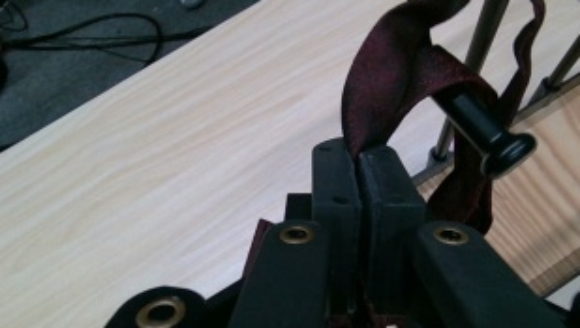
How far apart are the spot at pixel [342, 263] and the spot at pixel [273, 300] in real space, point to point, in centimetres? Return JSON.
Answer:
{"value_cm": 3}
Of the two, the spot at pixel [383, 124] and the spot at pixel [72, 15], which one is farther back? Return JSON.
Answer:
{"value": "spot at pixel [72, 15]"}
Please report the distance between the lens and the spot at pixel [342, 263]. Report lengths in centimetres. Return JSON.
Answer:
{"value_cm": 8}
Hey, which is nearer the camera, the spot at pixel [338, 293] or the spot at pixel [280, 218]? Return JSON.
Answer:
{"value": "spot at pixel [338, 293]"}
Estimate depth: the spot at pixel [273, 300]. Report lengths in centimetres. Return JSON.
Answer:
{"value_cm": 6}
